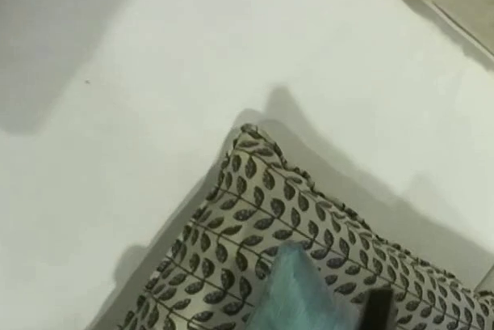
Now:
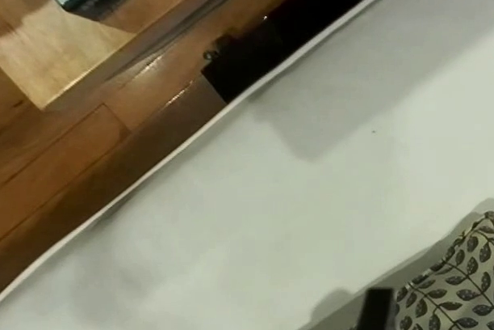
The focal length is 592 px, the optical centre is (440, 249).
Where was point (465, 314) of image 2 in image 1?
[247, 233]
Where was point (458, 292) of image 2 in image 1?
[235, 215]
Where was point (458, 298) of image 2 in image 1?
[237, 221]
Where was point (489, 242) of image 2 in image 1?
[252, 156]
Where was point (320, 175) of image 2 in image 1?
[52, 142]
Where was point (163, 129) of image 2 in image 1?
out of view
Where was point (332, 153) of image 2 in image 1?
[53, 116]
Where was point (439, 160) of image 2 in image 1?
[174, 87]
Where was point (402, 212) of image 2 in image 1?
[160, 151]
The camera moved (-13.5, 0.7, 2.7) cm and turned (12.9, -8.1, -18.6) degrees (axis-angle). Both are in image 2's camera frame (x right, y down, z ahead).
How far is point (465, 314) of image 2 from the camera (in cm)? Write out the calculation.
In image 1: (247, 233)
Lens distortion: small
Without the rotation = (247, 233) rotated by (-12.9, 8.1, 18.6) degrees = (327, 317)
Disparity in x = 327 - 465 = -138 px
Pixels from centre = 327 - 440 = -113 px
Depth = (focal length * move right - pixels from centre * move ahead) / disparity = (592 * (-13.5) - (-113) * 2.7) / (-138) = (-7992 - (-305.1)) / (-138) = -7686.9 / (-138) = 55.7 cm
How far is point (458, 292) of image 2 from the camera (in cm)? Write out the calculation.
In image 1: (235, 215)
Lens distortion: small
Without the rotation = (235, 215) rotated by (-12.9, 8.1, 18.6) degrees = (323, 297)
Disparity in x = 323 - 458 = -135 px
Pixels from centre = 323 - 440 = -117 px
Depth = (focal length * move right - pixels from centre * move ahead) / disparity = (592 * (-13.5) - (-117) * 2.7) / (-135) = (-7992 - (-315.9)) / (-135) = -7676.1 / (-135) = 56.9 cm
